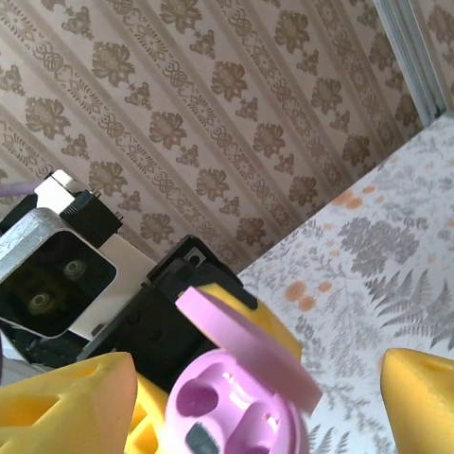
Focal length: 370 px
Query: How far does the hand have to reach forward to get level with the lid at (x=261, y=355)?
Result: 11 millimetres
